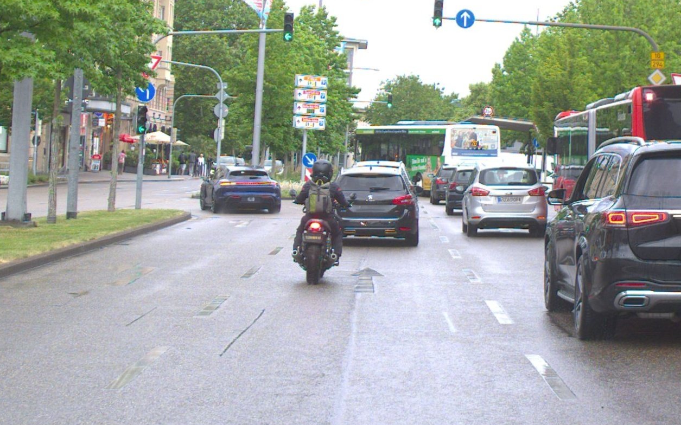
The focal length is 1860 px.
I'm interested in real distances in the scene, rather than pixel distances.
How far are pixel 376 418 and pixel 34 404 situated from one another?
2.23 metres

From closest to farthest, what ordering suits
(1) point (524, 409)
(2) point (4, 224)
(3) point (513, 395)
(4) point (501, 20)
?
(1) point (524, 409)
(3) point (513, 395)
(2) point (4, 224)
(4) point (501, 20)

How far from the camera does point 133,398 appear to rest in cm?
1217

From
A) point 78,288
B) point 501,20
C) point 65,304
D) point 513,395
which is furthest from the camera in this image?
point 501,20

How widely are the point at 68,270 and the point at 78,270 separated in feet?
0.69

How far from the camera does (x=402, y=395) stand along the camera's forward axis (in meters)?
12.5

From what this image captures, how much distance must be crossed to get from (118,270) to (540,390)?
13.2 metres

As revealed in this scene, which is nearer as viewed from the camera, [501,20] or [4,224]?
[4,224]

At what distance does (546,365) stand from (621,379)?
3.49ft

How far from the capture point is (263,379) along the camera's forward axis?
43.9ft

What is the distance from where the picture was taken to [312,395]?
12.6 meters

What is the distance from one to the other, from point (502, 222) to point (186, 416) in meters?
27.3

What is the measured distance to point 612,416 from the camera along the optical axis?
11.7 metres

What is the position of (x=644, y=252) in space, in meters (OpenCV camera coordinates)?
(2.52, 0.33, 15.42)

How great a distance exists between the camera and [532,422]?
11378mm

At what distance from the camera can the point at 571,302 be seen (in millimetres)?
19223

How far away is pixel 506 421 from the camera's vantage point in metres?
11.3

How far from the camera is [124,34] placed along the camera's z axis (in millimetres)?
38328

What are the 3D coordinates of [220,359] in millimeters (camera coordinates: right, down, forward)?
(-941, 1140, 14582)

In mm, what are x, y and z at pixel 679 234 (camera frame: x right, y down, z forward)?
(2814, 184, 15452)

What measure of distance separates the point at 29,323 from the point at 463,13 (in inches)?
1554

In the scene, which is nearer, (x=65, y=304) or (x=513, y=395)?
(x=513, y=395)

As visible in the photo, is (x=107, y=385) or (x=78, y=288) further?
(x=78, y=288)
